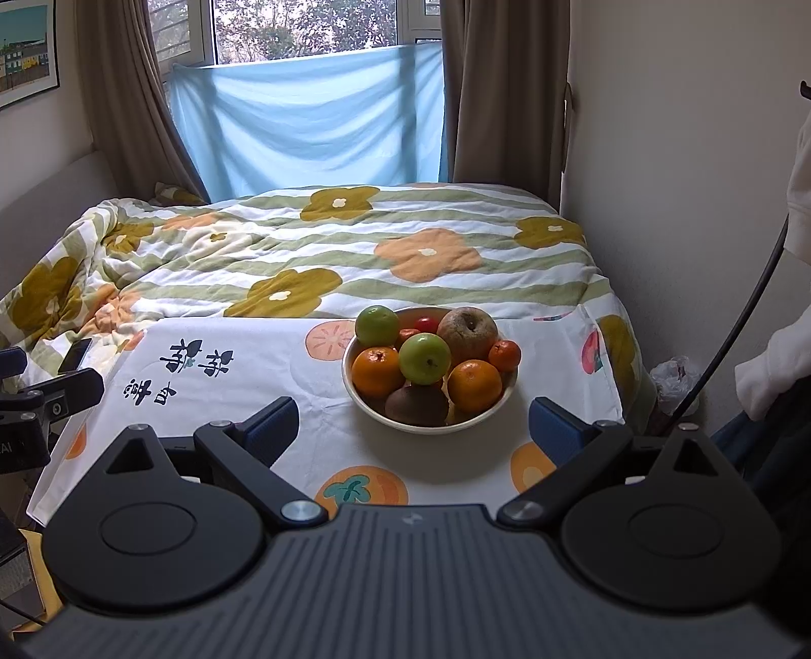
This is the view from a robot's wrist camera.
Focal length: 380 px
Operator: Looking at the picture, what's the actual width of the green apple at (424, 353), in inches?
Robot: 2.0 in
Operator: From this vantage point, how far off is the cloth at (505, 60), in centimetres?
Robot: 118.3 cm
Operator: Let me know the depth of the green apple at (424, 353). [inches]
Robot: 14.6 in
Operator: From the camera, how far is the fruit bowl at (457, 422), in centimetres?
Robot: 37.9 cm
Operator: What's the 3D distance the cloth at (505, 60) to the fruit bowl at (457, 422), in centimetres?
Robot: 138.0 cm
